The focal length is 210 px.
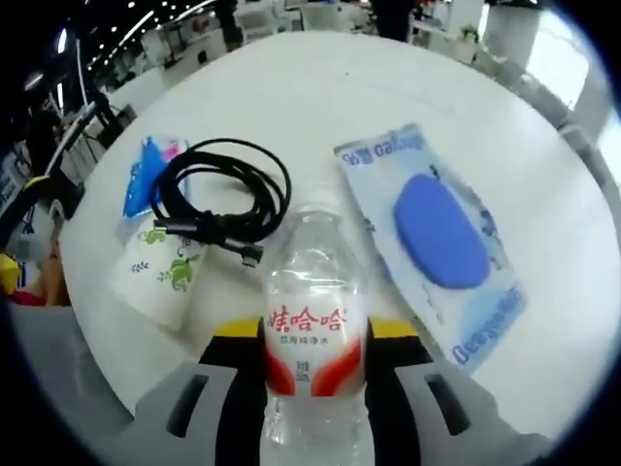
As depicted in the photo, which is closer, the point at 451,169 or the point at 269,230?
the point at 269,230

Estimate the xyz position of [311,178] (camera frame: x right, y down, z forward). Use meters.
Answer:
(-0.003, -0.046, 0.182)

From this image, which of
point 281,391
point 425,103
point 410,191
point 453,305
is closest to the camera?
point 281,391

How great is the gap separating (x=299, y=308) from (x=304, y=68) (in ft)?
1.403

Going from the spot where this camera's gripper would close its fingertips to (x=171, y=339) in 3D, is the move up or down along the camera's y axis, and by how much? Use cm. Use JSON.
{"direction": "down", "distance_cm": 3.5}

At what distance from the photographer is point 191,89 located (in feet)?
1.128

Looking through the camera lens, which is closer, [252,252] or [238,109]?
[252,252]

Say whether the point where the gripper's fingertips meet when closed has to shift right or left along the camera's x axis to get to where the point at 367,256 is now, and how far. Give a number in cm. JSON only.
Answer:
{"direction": "right", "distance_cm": 2.7}

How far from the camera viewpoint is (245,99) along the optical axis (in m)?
0.269

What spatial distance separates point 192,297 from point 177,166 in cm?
10.4

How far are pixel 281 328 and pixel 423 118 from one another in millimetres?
292

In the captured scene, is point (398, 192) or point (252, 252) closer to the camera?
point (252, 252)

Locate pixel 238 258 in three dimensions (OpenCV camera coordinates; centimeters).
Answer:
(-5.9, 2.3, 15.1)

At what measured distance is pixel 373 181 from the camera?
0.168 m

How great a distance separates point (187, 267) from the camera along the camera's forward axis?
0.380 feet

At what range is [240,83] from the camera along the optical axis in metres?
0.309

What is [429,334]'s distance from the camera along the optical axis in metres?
0.115

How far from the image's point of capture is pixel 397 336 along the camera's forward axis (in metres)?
0.079

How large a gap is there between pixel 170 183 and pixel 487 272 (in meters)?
0.249

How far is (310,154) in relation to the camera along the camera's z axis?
19.6cm

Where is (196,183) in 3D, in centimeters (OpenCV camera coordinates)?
(-12.7, -4.9, 19.1)

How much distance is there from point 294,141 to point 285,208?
0.305 feet

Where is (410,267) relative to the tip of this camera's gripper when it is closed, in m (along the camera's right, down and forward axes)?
(0.056, -0.028, 0.005)

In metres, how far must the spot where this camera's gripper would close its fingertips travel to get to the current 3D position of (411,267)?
0.064

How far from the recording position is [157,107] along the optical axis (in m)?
0.338

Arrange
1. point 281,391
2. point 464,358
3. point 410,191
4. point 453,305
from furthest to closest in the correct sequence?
point 410,191 > point 453,305 > point 464,358 > point 281,391

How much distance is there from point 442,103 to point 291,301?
0.375m
